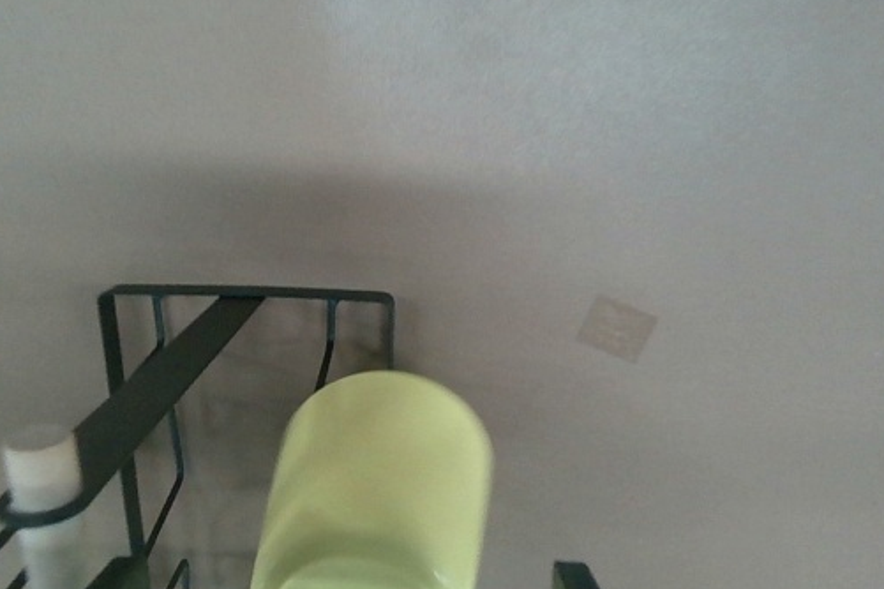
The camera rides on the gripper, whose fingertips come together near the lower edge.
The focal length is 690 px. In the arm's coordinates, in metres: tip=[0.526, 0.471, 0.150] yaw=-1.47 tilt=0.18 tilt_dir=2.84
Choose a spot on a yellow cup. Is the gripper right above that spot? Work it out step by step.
Yellow cup: at (367, 544)
Where the gripper would land: (364, 546)
Error right in the picture ≈ 0.001 m
Error up in the picture ≈ 0.000 m
Picture right, in the arm's axes = (cos(yaw), sin(yaw)) = (cos(-1.47), sin(-1.47)) = (0.101, -0.995)
Picture up, in the arm's axes = (-sin(yaw), cos(yaw)) = (0.995, 0.101)
Move = error right · picture right + error up · picture up = 0.001 · (0.101, -0.995) + 0.000 · (0.995, 0.101) = (0.000, -0.001) m
Target = tip + move = (0.526, 0.471) + (0.000, -0.001) = (0.526, 0.470) m
Length of the move = √(0.000² + (-0.001)²) = 0.001 m
Lined up (within 0.02 m)? 0.001 < 0.02, so yes
